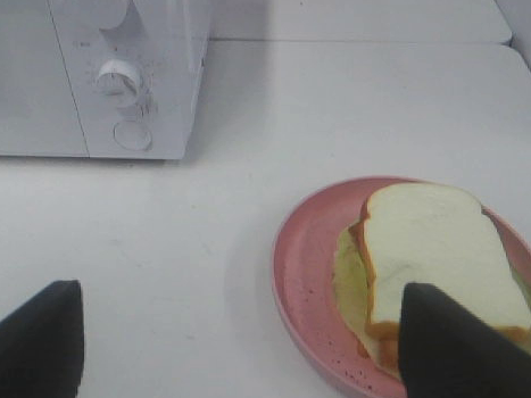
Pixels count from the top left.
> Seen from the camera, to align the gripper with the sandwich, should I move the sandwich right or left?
left
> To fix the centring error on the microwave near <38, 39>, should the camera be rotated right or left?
left
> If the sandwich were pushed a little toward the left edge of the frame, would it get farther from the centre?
no
